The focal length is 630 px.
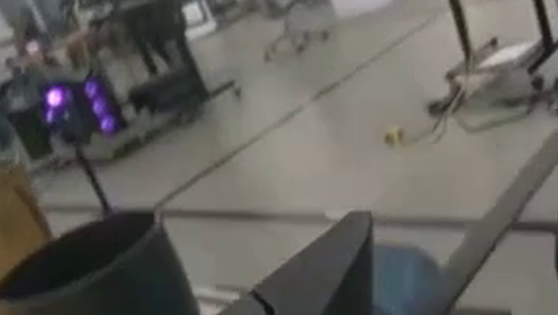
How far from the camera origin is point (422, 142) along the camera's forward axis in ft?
9.451

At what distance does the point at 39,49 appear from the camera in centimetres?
461.5

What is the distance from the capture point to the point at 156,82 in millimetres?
4726

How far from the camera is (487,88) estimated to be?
10.214ft

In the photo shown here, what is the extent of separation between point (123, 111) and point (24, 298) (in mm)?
4517

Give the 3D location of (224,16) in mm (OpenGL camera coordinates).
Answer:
(-381, 1044, -4780)

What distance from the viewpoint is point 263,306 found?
73 millimetres

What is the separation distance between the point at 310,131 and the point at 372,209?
121.5cm

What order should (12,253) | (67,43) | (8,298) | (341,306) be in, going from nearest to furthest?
(341,306)
(8,298)
(12,253)
(67,43)

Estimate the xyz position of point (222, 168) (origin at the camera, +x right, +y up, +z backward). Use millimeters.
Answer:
(-295, -56, -3676)

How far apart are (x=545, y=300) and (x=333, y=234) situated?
169.9 cm

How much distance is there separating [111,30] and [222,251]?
2473 mm

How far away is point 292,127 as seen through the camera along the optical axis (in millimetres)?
3863

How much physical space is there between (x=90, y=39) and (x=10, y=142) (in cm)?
88.7

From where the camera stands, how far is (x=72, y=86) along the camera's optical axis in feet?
15.258

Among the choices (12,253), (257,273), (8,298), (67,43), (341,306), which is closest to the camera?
(341,306)

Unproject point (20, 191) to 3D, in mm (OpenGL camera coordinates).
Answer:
(-161, -21, -444)

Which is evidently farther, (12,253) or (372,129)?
(372,129)

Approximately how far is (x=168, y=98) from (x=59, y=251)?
448.3 cm

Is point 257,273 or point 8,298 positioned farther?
point 257,273

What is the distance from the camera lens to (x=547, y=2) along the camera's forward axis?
3.062m

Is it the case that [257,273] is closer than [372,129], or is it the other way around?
[257,273]

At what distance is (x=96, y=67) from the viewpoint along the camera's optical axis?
4.674 m
